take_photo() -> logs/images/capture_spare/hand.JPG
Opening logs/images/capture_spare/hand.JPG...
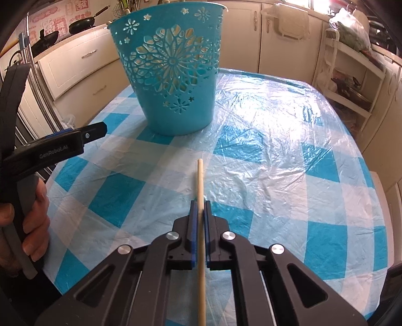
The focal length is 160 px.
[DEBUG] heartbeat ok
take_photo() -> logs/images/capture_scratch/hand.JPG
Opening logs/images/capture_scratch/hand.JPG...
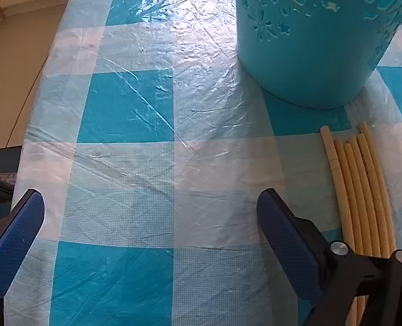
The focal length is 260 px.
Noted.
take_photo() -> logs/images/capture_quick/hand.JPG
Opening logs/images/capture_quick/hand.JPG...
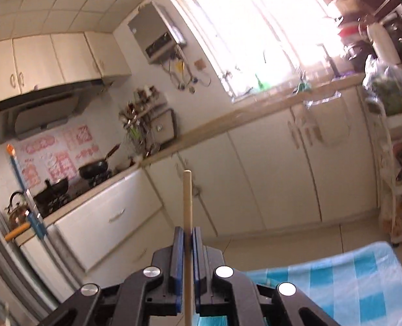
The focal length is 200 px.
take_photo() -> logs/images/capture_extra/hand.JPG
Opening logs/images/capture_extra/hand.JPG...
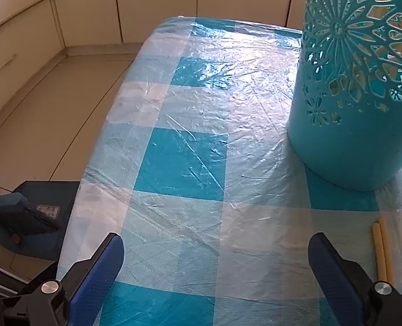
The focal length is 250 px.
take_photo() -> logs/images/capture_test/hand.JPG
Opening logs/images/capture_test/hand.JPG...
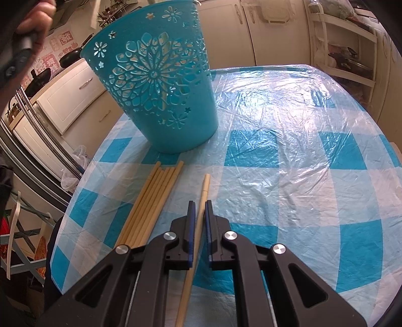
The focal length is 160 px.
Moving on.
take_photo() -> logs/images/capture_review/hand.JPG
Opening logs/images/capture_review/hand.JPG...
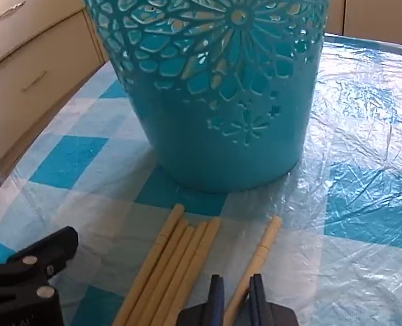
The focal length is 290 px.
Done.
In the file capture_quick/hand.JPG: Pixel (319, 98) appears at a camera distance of 78.4 cm.
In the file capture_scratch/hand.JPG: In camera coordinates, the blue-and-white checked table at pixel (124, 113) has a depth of 14.9 cm.
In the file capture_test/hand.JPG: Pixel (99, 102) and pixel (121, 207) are 120.8 cm apart.
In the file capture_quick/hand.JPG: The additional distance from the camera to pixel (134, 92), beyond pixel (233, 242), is 58.5 cm.
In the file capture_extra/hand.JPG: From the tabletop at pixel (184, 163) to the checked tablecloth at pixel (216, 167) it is 2.2 cm.
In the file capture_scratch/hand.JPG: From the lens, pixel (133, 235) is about 11.8 cm away.
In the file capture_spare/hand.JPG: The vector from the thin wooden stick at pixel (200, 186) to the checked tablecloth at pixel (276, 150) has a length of 10.4 cm.
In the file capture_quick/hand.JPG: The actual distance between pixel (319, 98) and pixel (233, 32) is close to 101.1 cm.
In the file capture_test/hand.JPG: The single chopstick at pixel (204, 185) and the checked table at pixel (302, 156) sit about 10.3 cm from each other.
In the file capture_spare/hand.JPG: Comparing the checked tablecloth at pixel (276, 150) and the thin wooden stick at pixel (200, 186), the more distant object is the checked tablecloth.
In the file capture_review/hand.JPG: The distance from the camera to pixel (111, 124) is 24.7 cm.
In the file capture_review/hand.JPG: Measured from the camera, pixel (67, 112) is 28.2 cm away.
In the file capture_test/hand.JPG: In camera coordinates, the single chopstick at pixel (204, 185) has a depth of 14.4 cm.
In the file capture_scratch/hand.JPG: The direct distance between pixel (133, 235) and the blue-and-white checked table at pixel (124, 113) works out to 7.2 cm.
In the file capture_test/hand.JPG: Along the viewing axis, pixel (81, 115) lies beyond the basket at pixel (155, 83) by 71.1 cm.
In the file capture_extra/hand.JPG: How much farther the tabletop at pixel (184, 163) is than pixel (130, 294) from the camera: 5.5 cm.
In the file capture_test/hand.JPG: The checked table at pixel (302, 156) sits 13.2 cm from the camera.
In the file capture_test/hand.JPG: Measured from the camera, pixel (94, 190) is 19.4 cm away.
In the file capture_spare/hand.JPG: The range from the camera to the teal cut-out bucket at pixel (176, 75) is 13.2 cm.
